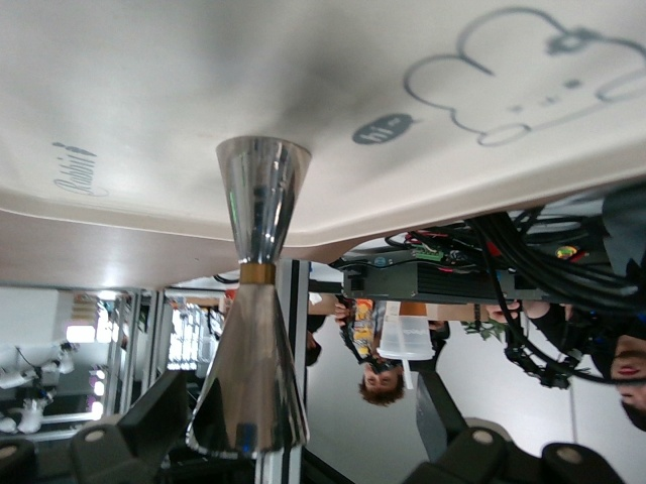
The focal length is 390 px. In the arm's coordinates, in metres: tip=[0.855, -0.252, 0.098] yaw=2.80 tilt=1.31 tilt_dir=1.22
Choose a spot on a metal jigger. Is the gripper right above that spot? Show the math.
Metal jigger: at (249, 413)
Going straight down, the gripper lands at: (308, 165)
Error right in the image ≈ -0.017 m
Error up in the image ≈ 0.026 m, after correcting for the viewing angle (in raw pixels, the point is below the landing spot)
Image right, in the arm's axes = (cos(yaw), sin(yaw)) = (cos(2.80), sin(2.80)) = (-0.942, 0.335)
Image up, in the arm's axes = (-sin(yaw), cos(yaw)) = (-0.335, -0.942)
Move = error right × image right + error up × image up = -0.017 × (-0.942, 0.335) + 0.026 × (-0.335, -0.942) = (0.007, -0.030) m
Target = tip + move = (0.855, -0.252) + (0.007, -0.030) = (0.862, -0.282) m
Distance to move = √(0.007² + (-0.030)²) = 0.031 m
Lined up (within 0.02 m)? 0.031 ≥ 0.02, so no
